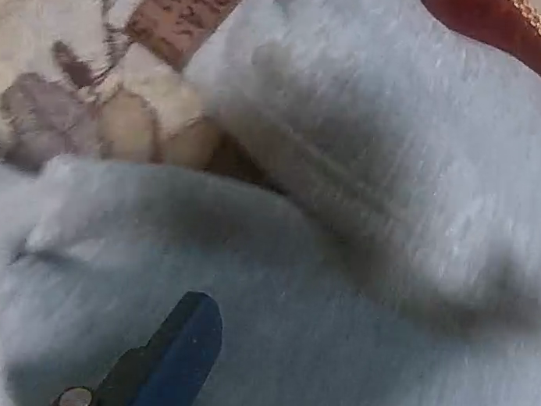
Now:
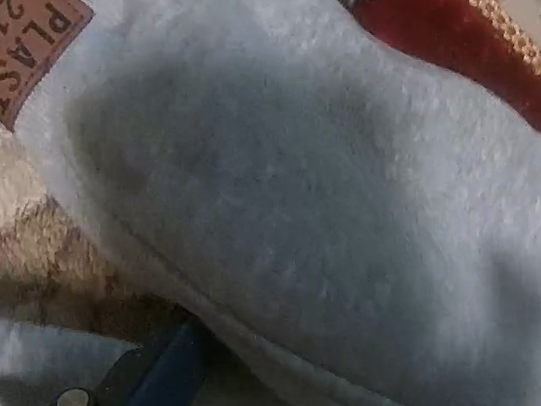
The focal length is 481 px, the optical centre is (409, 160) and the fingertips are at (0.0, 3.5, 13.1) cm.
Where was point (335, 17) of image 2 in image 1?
[416, 2]
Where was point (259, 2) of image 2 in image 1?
out of view
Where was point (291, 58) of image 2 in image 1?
[386, 32]
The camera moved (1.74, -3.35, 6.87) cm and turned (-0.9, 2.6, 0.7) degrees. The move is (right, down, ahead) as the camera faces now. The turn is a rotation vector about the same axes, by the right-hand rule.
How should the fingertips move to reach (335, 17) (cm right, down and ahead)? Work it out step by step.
Same point in image 1: (416, 2)
Lens distortion: small
Corrected for the turn = (416, 2) rotated by (0.9, -2.6, -0.7) degrees = (392, -6)
Shift in x = 392 - 335 = 57 px
Pixels from centre = 392 - 409 = -17 px
Depth = (focal length * move right - pixels from centre * move ahead) / shift = (481 * 1.74 - (-17) * 6.87) / 57 = (836.94 - (-116.79)) / 57 = 953.73 / 57 = 16.7 cm
Right of the camera ~ -2.7 cm
Down from the camera ~ -5.2 cm
Offset = (right, down, depth) - fingertips = (-2.7, -5.2, 16.7) - (0.0, 3.5, 13.1) = (-2.7, -8.7, 3.6) cm
Between the fingers? no
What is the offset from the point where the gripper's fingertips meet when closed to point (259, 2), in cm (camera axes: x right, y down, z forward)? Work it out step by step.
Same point in image 1: out of view, so can't triangulate
Estimated depth ~ 14.1 cm
Right of the camera ~ -4.7 cm
Down from the camera ~ -5.0 cm
Offset = (right, down, depth) - fingertips = (-4.7, -5.0, 14.1) - (0.0, 3.5, 13.1) = (-4.7, -8.5, 1.0) cm
Between the fingers? no
